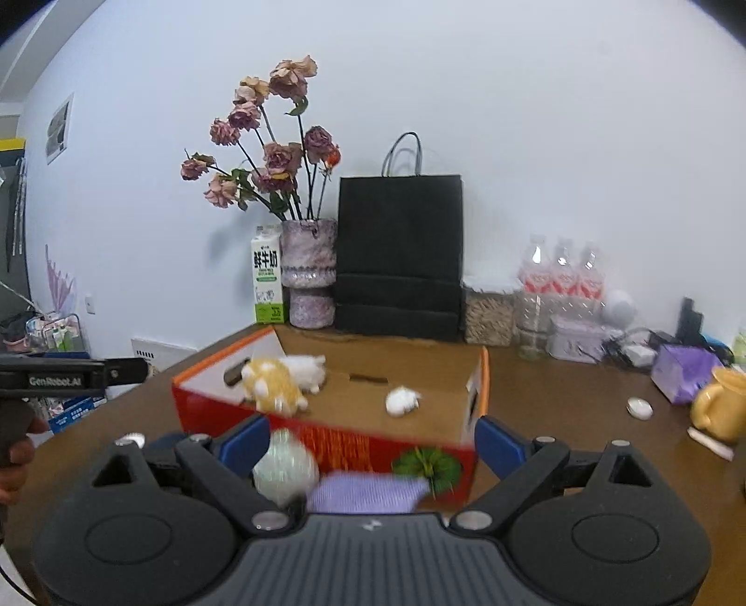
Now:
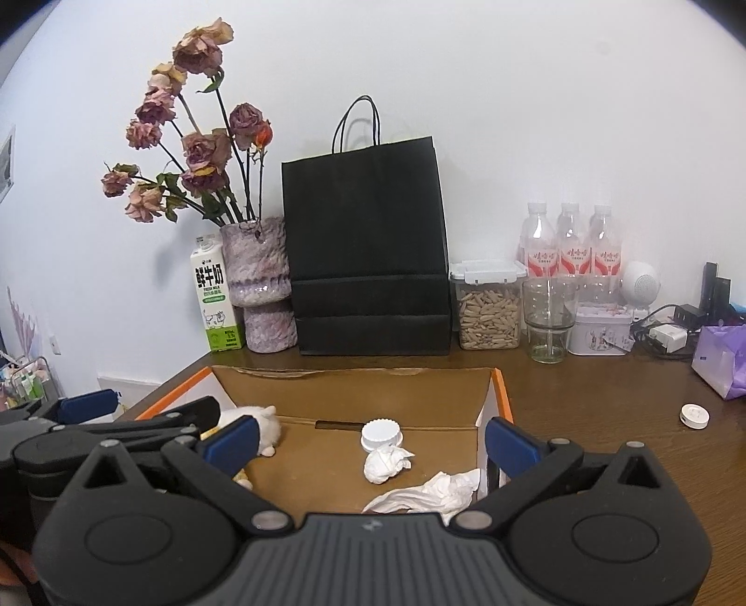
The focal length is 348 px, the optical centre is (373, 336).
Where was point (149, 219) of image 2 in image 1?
[224, 205]
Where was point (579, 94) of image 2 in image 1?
[587, 147]
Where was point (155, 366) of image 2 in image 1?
[194, 334]
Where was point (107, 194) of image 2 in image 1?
[185, 177]
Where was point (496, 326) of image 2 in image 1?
[493, 327]
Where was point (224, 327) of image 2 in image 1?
[271, 303]
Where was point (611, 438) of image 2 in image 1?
[566, 412]
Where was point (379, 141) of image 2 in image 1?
[420, 171]
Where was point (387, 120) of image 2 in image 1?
[427, 154]
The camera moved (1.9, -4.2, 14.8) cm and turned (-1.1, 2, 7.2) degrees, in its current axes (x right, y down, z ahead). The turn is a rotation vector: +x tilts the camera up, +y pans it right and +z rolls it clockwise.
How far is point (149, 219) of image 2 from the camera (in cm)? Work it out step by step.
In image 1: (224, 205)
Lens distortion: too large to triangulate
Depth ≈ 48.4 cm
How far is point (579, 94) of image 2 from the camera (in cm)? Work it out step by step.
In image 1: (587, 147)
Lens distortion: too large to triangulate
Depth ≈ 42.4 cm
